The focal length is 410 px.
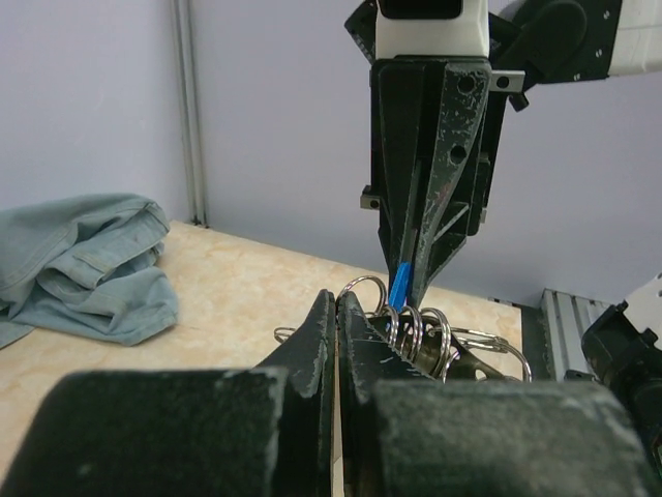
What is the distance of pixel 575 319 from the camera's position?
641 mm

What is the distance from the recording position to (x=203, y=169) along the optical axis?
2.871ft

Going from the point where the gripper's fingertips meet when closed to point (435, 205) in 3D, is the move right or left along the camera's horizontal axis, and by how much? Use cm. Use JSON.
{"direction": "right", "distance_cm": 4.7}

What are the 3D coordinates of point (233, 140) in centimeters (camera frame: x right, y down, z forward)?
(-21.0, -22.1, 82.0)

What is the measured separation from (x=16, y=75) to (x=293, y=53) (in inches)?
15.96

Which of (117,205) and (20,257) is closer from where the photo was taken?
(20,257)

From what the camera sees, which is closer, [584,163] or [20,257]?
[20,257]

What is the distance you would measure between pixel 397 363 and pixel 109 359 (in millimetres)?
521

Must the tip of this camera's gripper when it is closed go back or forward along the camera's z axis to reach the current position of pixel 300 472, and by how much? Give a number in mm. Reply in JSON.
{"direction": "back", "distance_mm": 97}

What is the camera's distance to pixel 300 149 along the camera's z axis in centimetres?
77.5

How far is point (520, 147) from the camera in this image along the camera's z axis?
0.637 m

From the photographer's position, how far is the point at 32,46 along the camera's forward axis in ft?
1.760

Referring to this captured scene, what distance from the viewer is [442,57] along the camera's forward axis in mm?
202

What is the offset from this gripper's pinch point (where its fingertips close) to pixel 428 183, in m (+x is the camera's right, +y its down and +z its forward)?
(0.044, -0.051, 0.049)

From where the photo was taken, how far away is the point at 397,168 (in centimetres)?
20.6

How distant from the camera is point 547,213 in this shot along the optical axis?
0.663 m

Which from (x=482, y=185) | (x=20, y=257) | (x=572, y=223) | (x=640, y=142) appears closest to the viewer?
(x=482, y=185)

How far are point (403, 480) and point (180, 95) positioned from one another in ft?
2.917

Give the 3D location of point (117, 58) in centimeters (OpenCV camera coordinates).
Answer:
(-35.9, -31.3, 65.6)

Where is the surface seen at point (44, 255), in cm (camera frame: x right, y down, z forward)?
(-39.4, 0.8, 54.1)

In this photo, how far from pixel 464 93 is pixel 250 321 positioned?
18.48 inches

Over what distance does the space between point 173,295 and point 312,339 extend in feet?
1.785

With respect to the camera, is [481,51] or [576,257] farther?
[576,257]

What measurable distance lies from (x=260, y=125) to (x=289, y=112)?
7.0 cm

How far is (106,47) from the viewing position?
2.079 feet

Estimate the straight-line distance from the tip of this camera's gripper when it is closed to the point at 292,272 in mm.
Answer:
568

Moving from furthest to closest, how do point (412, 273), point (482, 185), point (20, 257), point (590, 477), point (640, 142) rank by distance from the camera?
point (640, 142), point (20, 257), point (482, 185), point (412, 273), point (590, 477)
